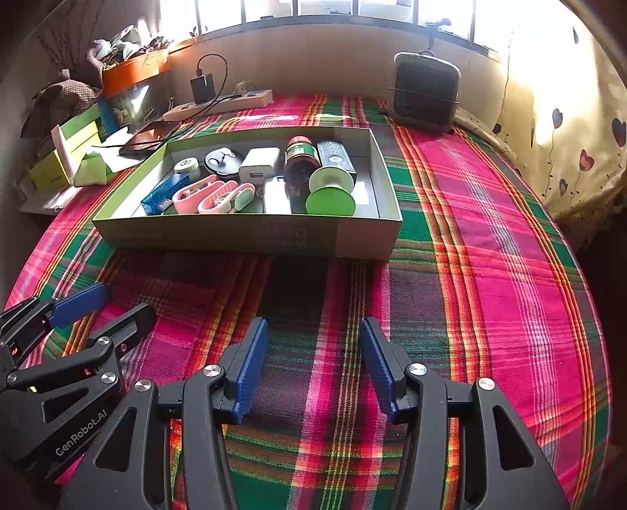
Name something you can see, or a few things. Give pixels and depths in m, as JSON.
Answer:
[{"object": "power strip", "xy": [220, 104], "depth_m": 0.392}, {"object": "black heater", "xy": [425, 92], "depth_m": 0.273}, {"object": "green-capped spool", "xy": [331, 192], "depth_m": 0.149}]

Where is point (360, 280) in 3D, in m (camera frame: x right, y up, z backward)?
(0.029, -0.011, -0.144)

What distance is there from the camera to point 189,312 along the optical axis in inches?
5.17

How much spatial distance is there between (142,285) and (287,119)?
0.323 m

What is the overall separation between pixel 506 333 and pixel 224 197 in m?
0.229

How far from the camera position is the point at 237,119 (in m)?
0.345

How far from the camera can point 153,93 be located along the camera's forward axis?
1.434 ft

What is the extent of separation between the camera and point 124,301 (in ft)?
0.441

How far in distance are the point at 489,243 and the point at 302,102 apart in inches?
16.92

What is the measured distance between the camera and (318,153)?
0.673 ft

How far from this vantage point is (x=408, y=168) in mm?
233

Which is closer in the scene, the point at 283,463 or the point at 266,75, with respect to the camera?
the point at 283,463

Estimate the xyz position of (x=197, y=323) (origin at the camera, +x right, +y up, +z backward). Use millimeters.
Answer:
(-67, -35, -127)

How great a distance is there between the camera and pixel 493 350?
10.8cm

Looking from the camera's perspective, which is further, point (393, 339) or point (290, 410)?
point (393, 339)

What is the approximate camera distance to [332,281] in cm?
14.4

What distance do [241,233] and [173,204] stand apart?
9.5cm
